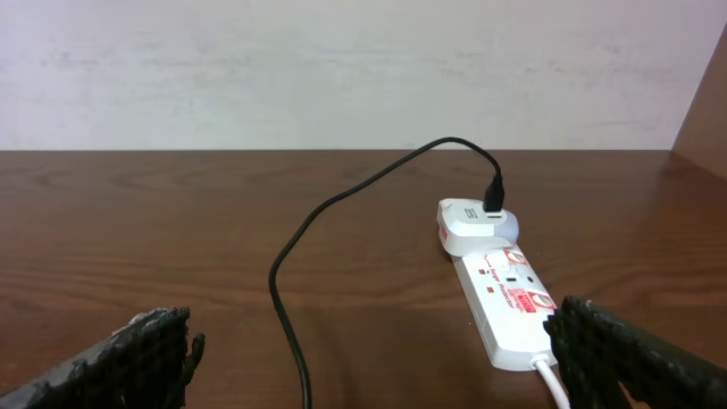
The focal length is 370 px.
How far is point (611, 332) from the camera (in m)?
0.073
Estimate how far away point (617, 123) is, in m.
0.603
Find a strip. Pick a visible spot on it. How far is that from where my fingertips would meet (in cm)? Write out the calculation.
Where the fingertips would meet: at (359, 337), depth ≈ 9.5 cm
Strip: at (512, 301), depth ≈ 29.6 cm
Ahead = object depth - fingertip depth = 29.6 - 9.5 = 20.1 cm
Right of the fingertips ≈ 12.3 cm
Down from the fingertips ≈ 4.5 cm
Straight-line distance = √(ahead² + right² + down²) = √(20.1² + 12.3² + 4.5²) = 24.0 cm
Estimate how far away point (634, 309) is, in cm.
32.2
